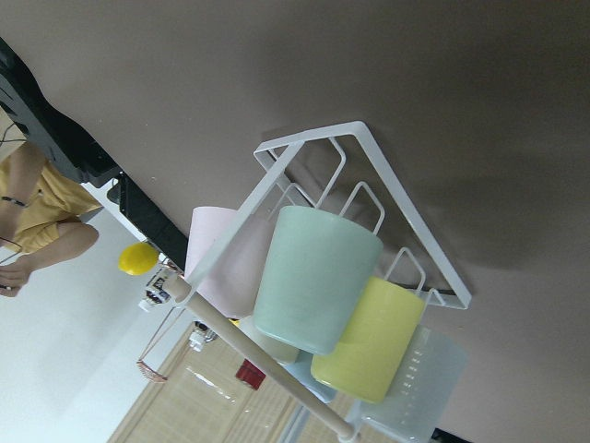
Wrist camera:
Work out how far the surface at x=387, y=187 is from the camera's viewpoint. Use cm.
34.3 cm, roughly.
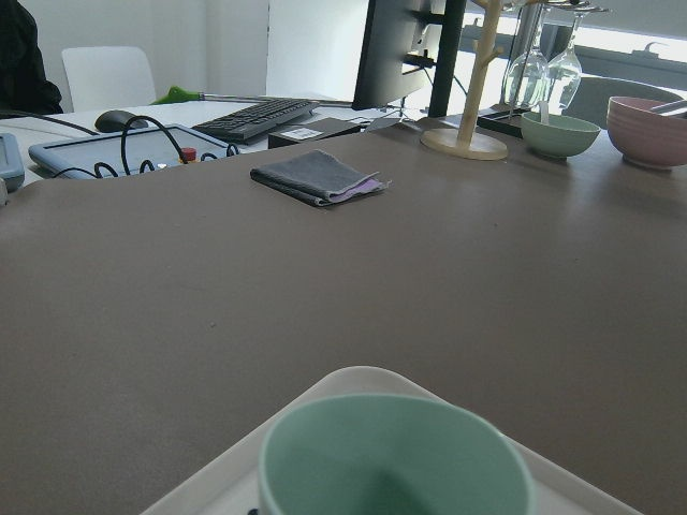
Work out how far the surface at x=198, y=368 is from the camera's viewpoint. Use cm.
30.7 cm, roughly.
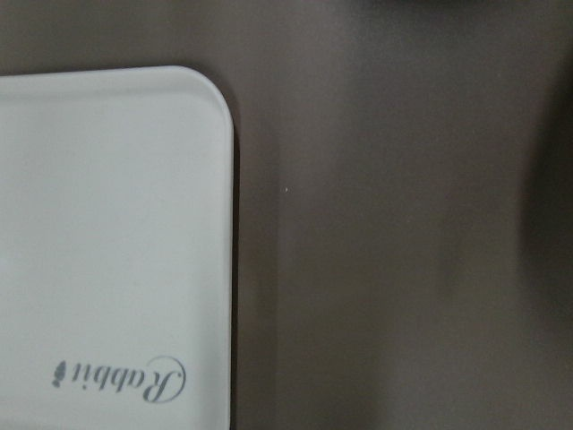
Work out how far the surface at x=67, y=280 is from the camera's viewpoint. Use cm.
24.8 cm, roughly.
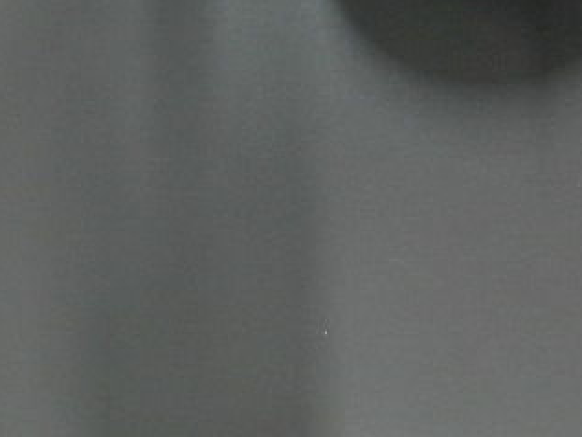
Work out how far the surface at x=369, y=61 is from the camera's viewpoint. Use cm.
34.6 cm, roughly.
